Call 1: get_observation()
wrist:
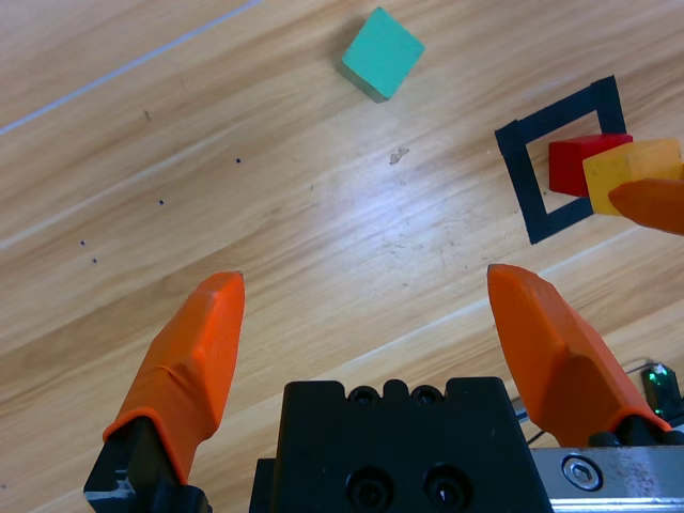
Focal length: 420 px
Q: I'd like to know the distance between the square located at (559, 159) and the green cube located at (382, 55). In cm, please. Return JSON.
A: {"estimate_cm": 16.5}
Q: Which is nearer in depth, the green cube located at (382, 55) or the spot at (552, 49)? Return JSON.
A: {"estimate": "green cube located at (382, 55)"}
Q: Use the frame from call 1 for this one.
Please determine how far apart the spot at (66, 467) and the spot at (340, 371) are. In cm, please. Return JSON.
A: {"estimate_cm": 26.3}
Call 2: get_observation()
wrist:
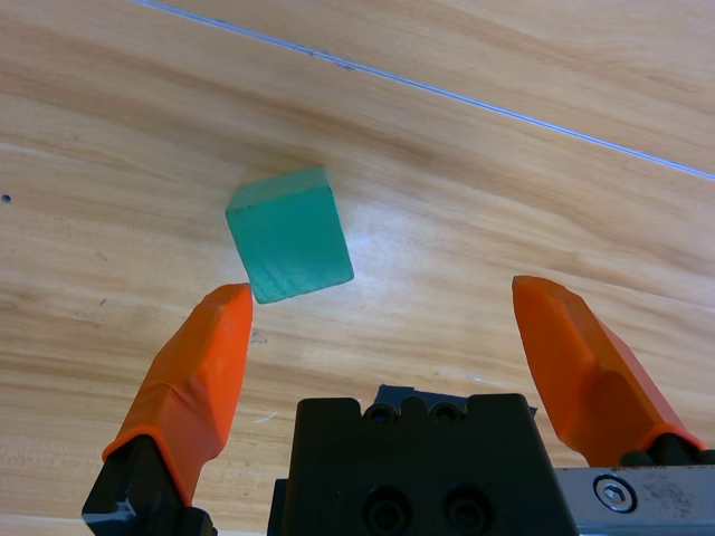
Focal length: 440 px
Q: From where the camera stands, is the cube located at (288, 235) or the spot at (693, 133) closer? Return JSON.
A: {"estimate": "cube located at (288, 235)"}
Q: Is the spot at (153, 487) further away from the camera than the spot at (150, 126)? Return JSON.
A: {"estimate": false}
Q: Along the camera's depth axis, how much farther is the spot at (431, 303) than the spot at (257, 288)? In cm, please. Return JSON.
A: {"estimate_cm": 5.9}
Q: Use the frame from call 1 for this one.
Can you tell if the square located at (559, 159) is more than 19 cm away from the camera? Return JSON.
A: {"estimate": true}
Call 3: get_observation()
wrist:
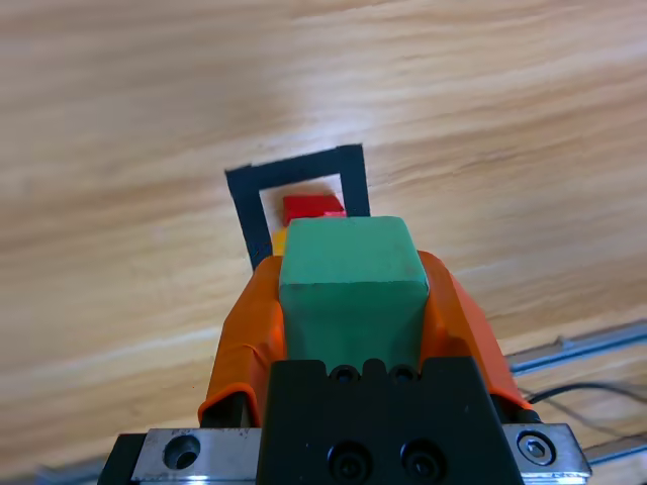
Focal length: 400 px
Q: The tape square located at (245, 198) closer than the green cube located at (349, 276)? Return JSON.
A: {"estimate": false}
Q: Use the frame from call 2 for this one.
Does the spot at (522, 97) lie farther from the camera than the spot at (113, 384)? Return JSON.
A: {"estimate": false}
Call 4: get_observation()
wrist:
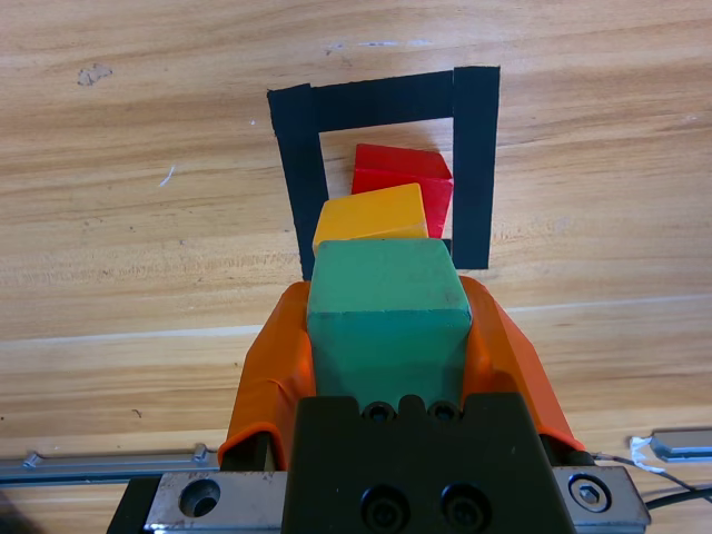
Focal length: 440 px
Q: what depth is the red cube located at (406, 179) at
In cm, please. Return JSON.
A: {"estimate_cm": 17.3}
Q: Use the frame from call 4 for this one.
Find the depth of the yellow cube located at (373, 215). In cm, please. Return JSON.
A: {"estimate_cm": 15.5}
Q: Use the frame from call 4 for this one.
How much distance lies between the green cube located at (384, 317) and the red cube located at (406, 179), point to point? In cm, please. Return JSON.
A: {"estimate_cm": 8.3}
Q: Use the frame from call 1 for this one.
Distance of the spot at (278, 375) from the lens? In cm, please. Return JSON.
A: {"estimate_cm": 37.2}
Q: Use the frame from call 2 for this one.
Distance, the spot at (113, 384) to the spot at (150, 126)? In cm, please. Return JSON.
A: {"estimate_cm": 13.5}
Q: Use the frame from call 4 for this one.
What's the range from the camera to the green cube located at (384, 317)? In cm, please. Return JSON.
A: {"estimate_cm": 10.7}
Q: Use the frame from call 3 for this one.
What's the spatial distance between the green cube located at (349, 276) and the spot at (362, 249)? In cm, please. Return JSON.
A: {"estimate_cm": 1.4}
